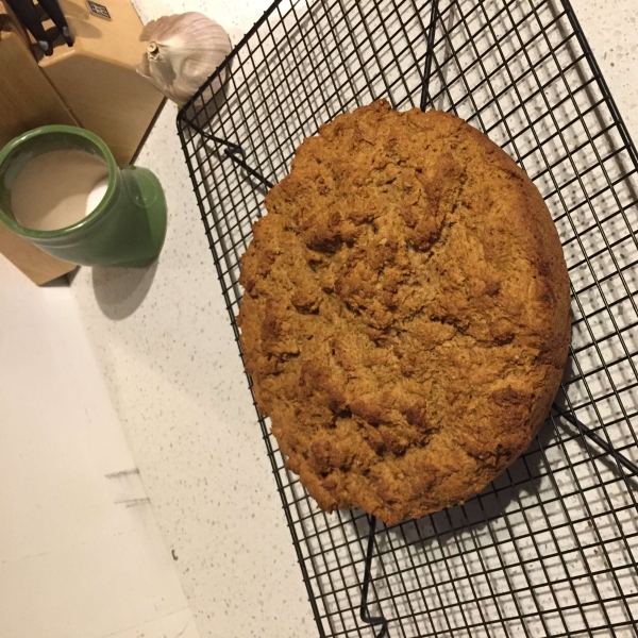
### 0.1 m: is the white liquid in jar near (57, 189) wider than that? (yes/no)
no

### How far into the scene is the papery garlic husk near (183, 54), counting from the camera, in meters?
about 0.580 m

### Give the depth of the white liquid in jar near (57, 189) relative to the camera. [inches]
about 23.7 in

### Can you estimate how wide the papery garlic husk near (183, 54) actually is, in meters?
about 0.055 m

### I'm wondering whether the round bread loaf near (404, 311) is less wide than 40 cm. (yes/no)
yes

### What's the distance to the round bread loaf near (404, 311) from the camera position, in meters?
about 0.456 m

